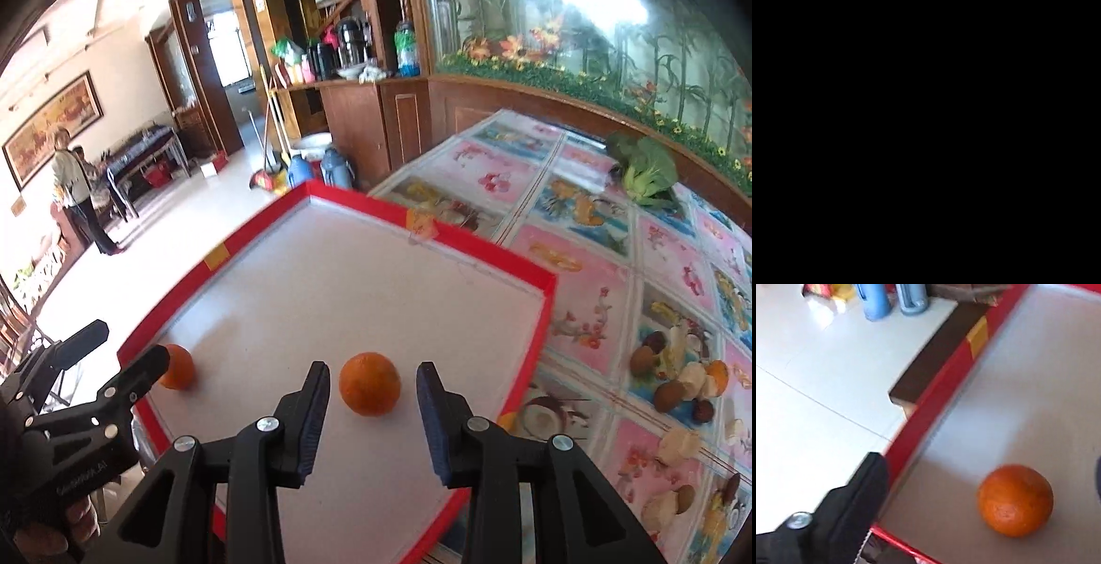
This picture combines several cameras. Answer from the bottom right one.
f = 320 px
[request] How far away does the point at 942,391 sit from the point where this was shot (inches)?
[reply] The camera is 7.1 inches from the point at 942,391.
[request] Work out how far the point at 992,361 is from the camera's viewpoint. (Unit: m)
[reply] 0.210 meters, roughly.
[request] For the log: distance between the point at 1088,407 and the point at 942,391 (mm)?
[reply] Around 89 millimeters.
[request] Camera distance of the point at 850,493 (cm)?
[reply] I'd say 9.1 centimeters.
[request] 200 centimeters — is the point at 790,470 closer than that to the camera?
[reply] Yes.
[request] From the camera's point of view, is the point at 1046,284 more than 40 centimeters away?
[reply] No.
